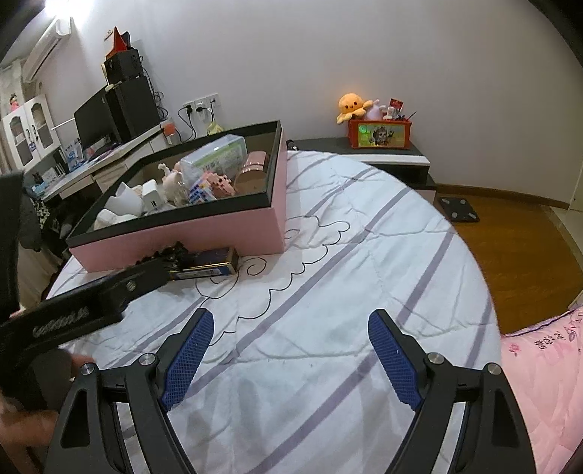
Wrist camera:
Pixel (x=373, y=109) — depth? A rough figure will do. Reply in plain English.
Judging by eye, pixel (x=373, y=109) is 39 in from the camera.
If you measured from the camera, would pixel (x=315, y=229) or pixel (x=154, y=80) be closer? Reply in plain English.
Of pixel (x=315, y=229) and pixel (x=154, y=80), the shallower in depth is pixel (x=315, y=229).
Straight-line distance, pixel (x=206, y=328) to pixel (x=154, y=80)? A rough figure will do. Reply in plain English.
Between pixel (x=206, y=328) and pixel (x=154, y=80), the distance is 66 in.
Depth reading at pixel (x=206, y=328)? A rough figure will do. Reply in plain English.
Measured from the camera, pixel (x=206, y=328) is 4 in away.
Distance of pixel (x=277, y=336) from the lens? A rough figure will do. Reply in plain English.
Pixel (x=277, y=336) sits 6 in from the camera.
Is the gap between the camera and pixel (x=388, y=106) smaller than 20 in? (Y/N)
N
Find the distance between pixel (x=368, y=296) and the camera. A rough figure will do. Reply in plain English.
The distance between the lens and pixel (x=368, y=296) is 6 in.
